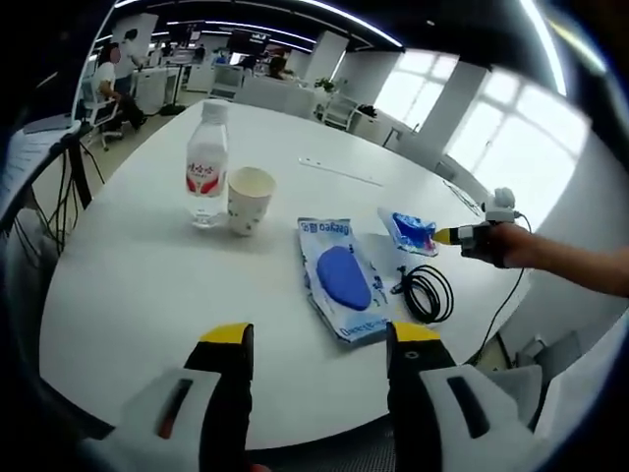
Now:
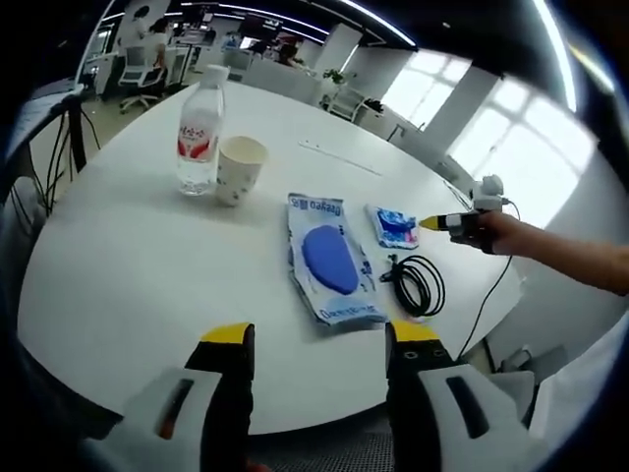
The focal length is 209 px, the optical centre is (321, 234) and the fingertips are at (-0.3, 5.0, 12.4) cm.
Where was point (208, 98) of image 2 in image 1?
[213, 134]
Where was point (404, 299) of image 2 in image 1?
[415, 308]
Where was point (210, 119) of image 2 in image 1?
[216, 154]
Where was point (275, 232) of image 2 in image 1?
[290, 258]
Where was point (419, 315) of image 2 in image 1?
[429, 322]
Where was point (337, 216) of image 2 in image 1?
[346, 236]
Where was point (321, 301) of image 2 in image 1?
[340, 320]
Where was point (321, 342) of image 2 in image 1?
[341, 358]
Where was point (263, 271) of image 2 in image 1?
[283, 297]
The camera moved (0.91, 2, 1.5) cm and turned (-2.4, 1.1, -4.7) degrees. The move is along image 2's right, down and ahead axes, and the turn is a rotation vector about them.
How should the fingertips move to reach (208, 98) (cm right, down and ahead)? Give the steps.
Match in image 1: (213, 134)
Lens distortion: too large to triangulate
Depth ≈ 16.6 cm
Right of the camera ≈ -12.2 cm
Down from the camera ≈ -14.8 cm
Offset = (right, down, depth) − fingertips = (-12.2, -14.8, 16.6) − (-0.3, 5.0, 12.4) = (-11.9, -19.8, 4.2) cm
Between the fingers? no
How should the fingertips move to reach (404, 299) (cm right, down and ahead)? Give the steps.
Match in image 1: (415, 308)
Lens distortion: too large to triangulate
Depth ≈ 29.5 cm
Right of the camera ≈ 13.0 cm
Down from the camera ≈ 10.1 cm
Offset = (right, down, depth) − fingertips = (13.0, 10.1, 29.5) − (-0.3, 5.0, 12.4) = (13.3, 5.1, 17.1) cm
Between the fingers? no
